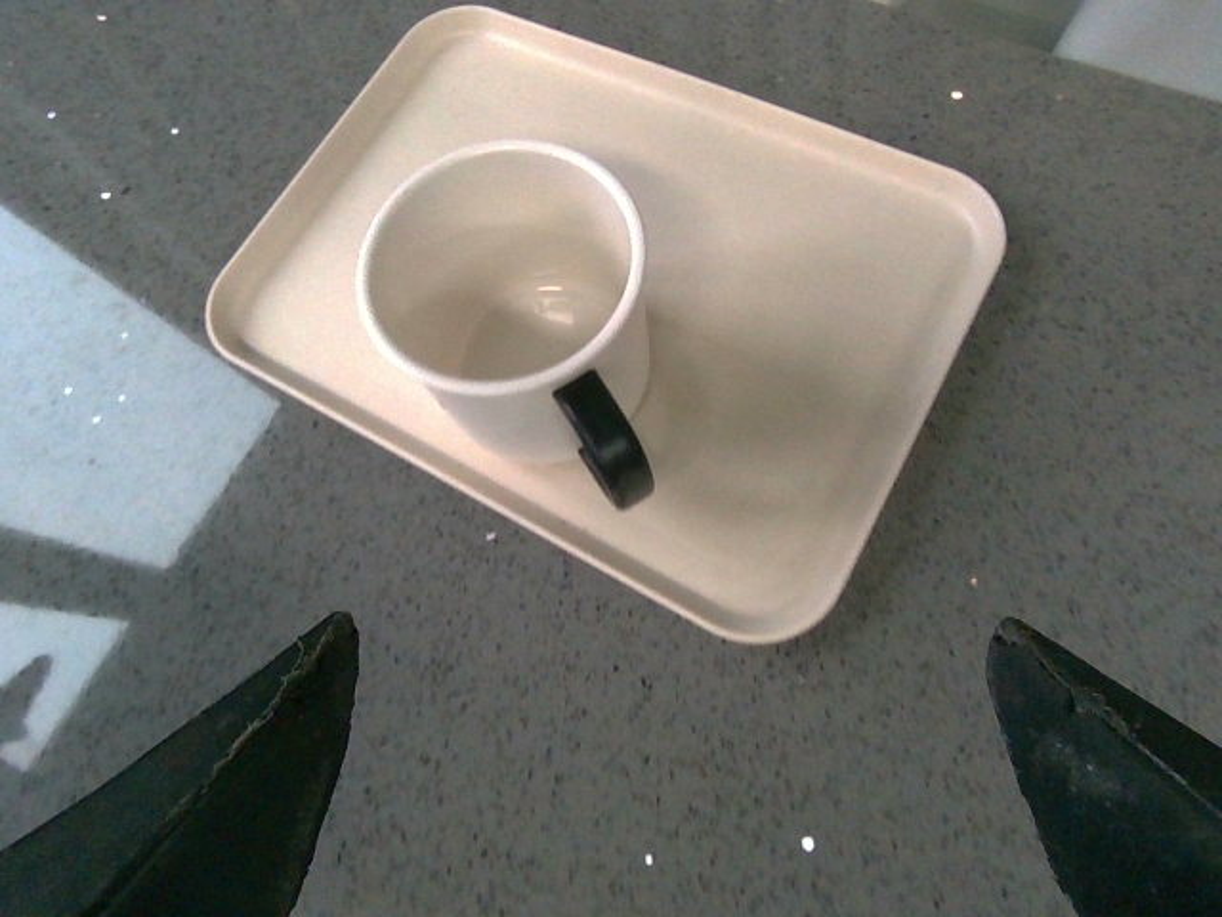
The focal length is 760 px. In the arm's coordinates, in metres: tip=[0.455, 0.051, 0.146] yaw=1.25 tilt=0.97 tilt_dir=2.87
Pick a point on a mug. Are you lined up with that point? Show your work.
Mug: pixel (503, 258)
Going straight down, the gripper lands at: (666, 757)
Offset right in the picture ≈ -0.062 m
Offset up in the picture ≈ 0.185 m
Picture right, in the arm's axes = (cos(yaw), sin(yaw)) = (cos(1.25), sin(1.25)) = (0.315, 0.949)
Picture up, in the arm's axes = (-sin(yaw), cos(yaw)) = (-0.949, 0.315)
Move = offset right × picture right + offset up × picture up = -0.062 × (0.315, 0.949) + 0.185 × (-0.949, 0.315) = (-0.195, -0.001) m
New position = tip + move = (0.455, 0.051) + (-0.195, -0.001) = (0.260, 0.050) m
Distance to move = √((-0.195)² + (-0.001)²) = 0.195 m
Lined up (within 0.02 m)? 0.195 ≥ 0.02, so no
